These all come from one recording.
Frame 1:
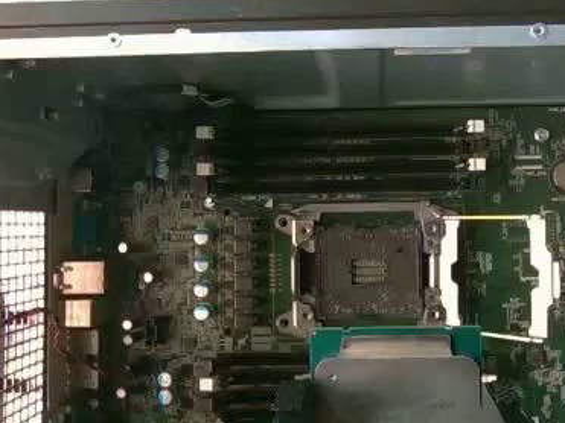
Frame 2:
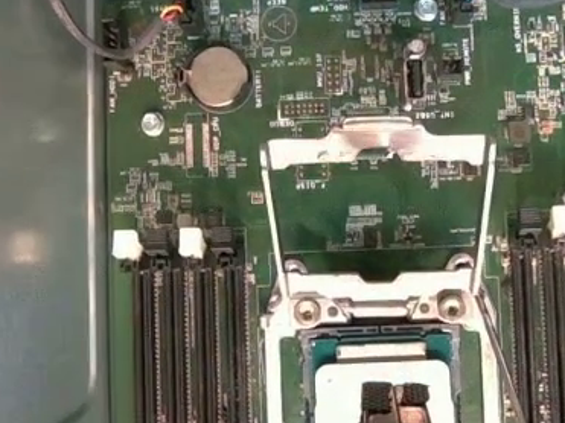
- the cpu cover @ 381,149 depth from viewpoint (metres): 0.19
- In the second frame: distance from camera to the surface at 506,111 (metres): 0.19
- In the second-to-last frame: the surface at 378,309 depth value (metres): 0.33
